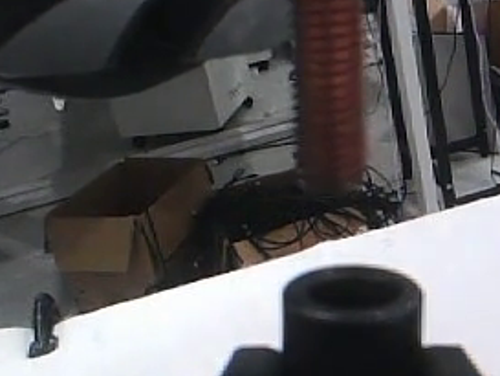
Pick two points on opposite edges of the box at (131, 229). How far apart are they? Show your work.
Real size ≈ 40.9 cm
Edges: (58, 268), (210, 187)
Apparent size = √((210 − 58)² + (268 − 187)²) = 172 px
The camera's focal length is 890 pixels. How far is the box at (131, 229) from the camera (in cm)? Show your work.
Depth = focal length × real size ÷ apparent size = 890 × 40.9 ÷ 172 = 211.6 cm
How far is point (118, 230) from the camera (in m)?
2.033
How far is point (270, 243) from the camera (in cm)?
198.1
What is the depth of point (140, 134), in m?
3.189
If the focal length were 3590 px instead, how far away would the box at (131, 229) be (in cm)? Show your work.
Depth = focal length × real size ÷ apparent size = 3590 × 40.9 ÷ 172 = 853.7 cm
